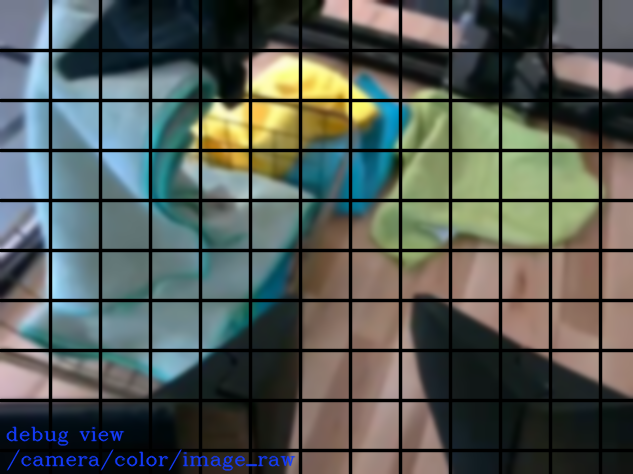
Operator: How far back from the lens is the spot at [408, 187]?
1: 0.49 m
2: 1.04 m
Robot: 1
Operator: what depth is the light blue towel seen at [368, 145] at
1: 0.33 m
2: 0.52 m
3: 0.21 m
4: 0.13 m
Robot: 2
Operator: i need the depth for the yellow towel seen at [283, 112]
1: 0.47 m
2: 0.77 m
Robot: 1
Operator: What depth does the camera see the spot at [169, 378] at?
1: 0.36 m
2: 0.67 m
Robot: 1
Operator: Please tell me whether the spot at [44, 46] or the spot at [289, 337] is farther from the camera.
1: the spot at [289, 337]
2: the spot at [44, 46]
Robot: 2
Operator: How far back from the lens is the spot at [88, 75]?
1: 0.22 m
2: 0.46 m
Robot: 1
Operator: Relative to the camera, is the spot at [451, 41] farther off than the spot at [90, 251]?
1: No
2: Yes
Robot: 2
